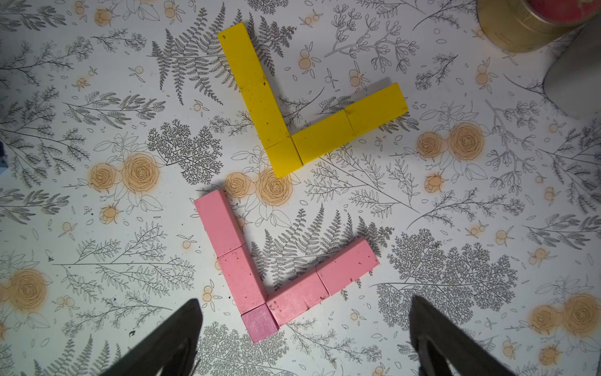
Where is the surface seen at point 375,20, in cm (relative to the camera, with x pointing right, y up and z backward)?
(8.0, 17.4, -23.3)

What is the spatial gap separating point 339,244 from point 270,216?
0.082 metres

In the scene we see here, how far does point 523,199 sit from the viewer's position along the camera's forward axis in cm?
23.5

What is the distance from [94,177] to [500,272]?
46.3cm

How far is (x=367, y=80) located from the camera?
0.767 ft

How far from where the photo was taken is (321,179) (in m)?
0.235

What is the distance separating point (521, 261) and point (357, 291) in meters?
0.186

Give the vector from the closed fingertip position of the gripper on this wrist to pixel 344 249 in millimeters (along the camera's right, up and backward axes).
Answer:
(43, -10, -132)

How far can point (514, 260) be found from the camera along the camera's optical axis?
236mm

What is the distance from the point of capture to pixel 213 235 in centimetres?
22.0

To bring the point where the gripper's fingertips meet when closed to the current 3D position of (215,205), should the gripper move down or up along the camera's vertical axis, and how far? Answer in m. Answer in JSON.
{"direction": "up", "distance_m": 0.036}

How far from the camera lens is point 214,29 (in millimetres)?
233

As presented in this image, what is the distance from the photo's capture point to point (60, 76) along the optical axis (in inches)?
9.16

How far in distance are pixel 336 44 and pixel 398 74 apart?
7.6 centimetres

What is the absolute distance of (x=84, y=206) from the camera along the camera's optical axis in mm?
234

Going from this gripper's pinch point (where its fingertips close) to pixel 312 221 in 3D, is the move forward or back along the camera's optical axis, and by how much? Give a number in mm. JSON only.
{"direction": "forward", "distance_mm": 140}

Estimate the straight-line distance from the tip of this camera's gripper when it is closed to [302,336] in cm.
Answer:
17.4

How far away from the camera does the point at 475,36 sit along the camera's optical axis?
234 millimetres

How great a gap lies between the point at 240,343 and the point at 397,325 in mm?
176

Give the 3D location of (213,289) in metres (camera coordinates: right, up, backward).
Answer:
(-0.101, -0.104, -0.235)

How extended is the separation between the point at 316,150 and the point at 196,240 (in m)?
0.162

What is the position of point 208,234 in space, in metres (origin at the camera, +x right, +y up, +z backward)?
(-0.099, -0.044, -0.220)
